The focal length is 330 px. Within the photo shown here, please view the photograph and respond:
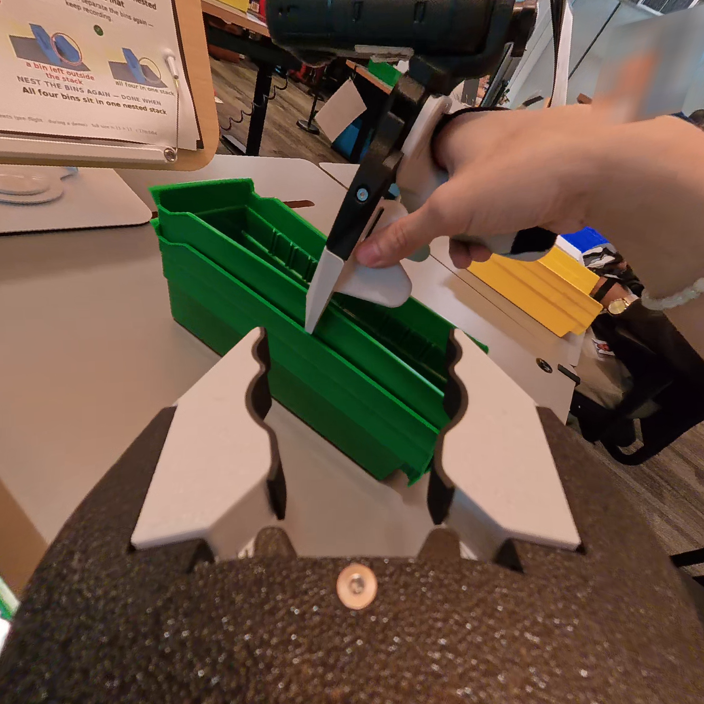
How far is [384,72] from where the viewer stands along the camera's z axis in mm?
2916

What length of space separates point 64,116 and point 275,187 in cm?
37.9

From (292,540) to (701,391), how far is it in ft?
3.583

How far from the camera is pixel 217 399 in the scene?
0.093m

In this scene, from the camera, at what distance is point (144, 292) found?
0.348m

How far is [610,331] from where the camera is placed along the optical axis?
98.3 cm

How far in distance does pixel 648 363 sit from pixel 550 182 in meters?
1.022

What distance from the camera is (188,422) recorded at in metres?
0.085

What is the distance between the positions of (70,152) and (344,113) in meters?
3.452

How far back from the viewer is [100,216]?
15.44 inches

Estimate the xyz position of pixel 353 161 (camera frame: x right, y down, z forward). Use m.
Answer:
(0.021, -1.871, 3.296)

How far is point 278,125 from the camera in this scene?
3214 mm

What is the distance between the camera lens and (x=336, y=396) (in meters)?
0.264

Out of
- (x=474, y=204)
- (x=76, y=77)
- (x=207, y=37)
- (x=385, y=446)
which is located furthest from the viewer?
(x=207, y=37)

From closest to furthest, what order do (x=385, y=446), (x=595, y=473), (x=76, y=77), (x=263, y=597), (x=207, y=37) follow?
(x=263, y=597), (x=595, y=473), (x=385, y=446), (x=76, y=77), (x=207, y=37)

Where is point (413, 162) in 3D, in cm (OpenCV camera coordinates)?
(3.4, -10.3, 18.1)

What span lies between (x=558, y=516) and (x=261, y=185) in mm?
676

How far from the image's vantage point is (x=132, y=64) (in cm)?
31.3

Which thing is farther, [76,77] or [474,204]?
[76,77]

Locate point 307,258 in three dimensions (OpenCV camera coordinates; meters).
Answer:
(-0.043, -0.089, 0.319)

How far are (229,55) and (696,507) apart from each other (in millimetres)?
5933

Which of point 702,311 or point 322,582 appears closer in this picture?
point 322,582

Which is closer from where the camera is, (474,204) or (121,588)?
(121,588)
